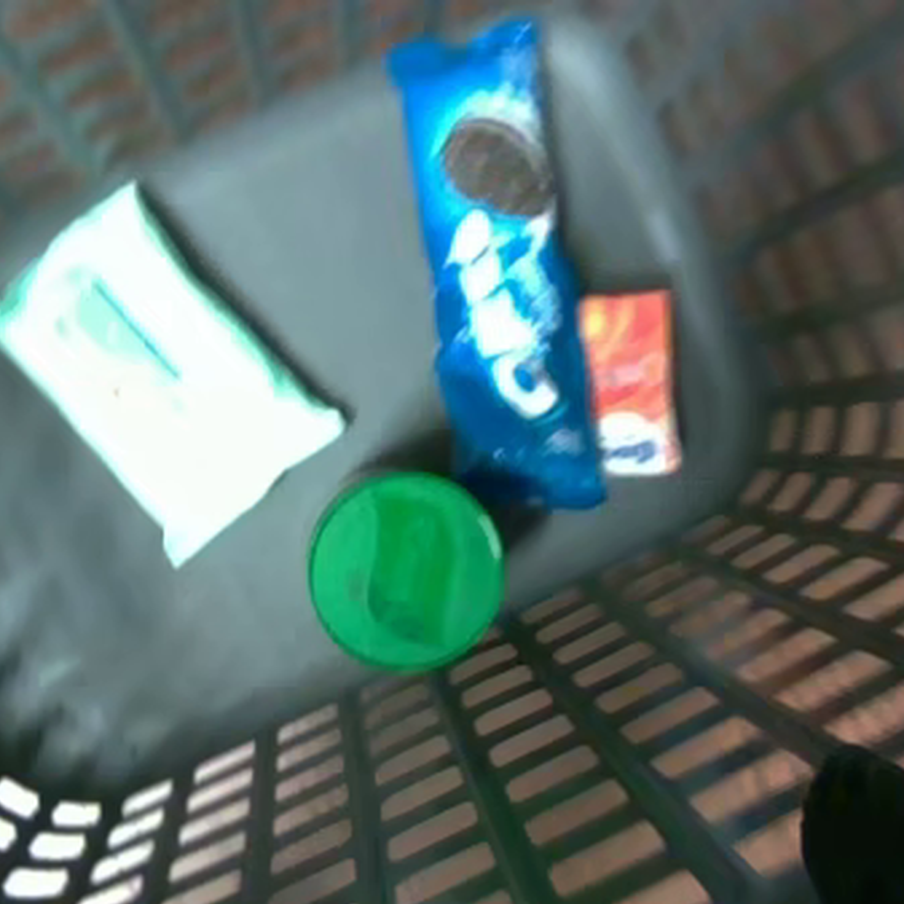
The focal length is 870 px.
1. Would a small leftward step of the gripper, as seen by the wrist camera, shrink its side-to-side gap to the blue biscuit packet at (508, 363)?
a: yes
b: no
b
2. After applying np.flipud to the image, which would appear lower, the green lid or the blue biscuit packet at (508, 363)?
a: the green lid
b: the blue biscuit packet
b
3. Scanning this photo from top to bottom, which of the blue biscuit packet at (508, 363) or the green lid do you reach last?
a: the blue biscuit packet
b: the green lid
b
